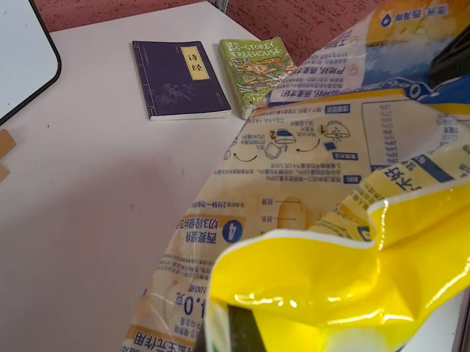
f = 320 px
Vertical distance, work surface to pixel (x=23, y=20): 0.11 meters
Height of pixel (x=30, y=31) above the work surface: 0.10 meters
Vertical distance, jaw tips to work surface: 0.24 meters
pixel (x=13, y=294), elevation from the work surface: 0.00 meters
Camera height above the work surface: 0.34 meters
